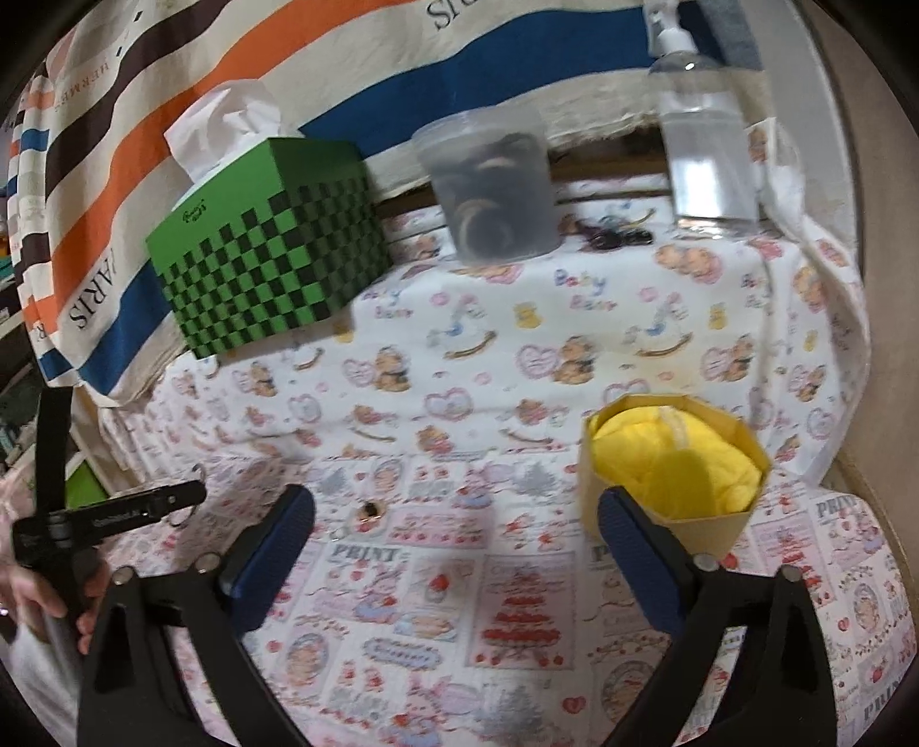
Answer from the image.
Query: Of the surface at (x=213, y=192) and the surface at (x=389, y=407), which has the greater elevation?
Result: The surface at (x=213, y=192).
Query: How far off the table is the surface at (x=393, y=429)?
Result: ~29 millimetres.
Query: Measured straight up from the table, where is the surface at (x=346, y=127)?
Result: ~290 millimetres.
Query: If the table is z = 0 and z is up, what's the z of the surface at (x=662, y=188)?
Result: ~177 millimetres.
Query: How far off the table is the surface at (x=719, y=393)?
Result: ~35 millimetres.
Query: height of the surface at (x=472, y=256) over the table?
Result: ~147 millimetres.
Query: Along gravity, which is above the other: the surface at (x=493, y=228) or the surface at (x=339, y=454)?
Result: The surface at (x=493, y=228).
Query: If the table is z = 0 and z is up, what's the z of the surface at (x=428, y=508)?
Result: ~0 millimetres.
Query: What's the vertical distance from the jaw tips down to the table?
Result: ~89 millimetres.
